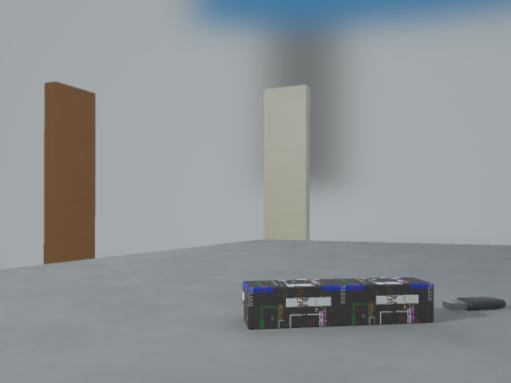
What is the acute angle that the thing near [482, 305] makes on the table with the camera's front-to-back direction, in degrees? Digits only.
79
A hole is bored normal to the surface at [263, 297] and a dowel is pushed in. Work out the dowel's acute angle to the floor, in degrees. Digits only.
0
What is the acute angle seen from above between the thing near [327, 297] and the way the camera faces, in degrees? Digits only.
83
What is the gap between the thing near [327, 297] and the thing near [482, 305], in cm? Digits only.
2.8
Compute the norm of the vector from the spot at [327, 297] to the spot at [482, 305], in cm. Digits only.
12.1
